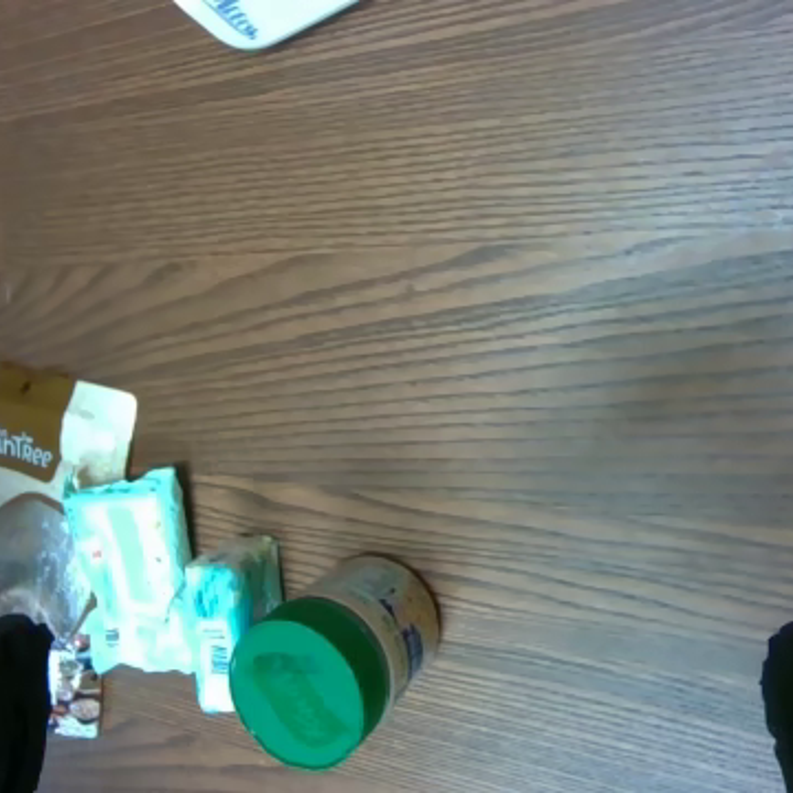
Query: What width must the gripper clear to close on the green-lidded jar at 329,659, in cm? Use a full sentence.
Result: A gripper closing on the green-lidded jar at 329,659 needs an opening of about 6.1 centimetres.
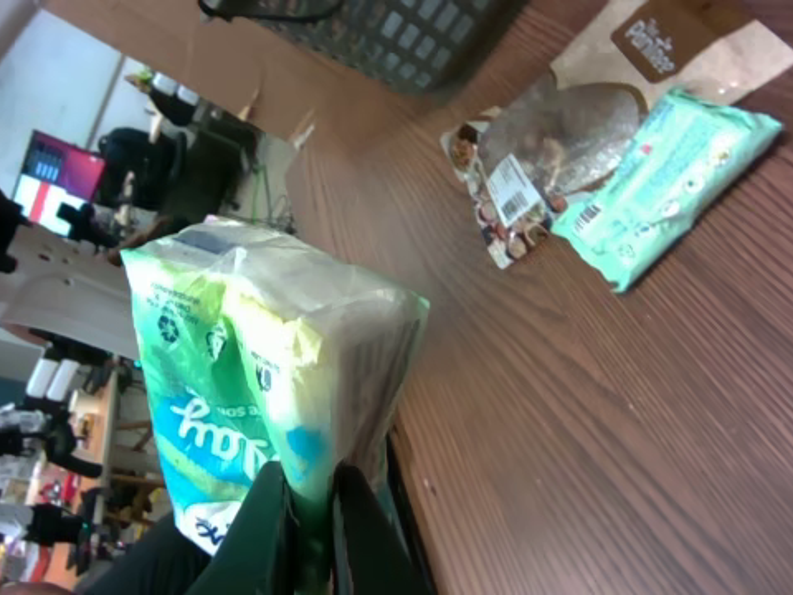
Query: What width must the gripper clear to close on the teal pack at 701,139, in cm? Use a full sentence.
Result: A gripper closing on the teal pack at 701,139 needs an opening of about 6.4 centimetres.
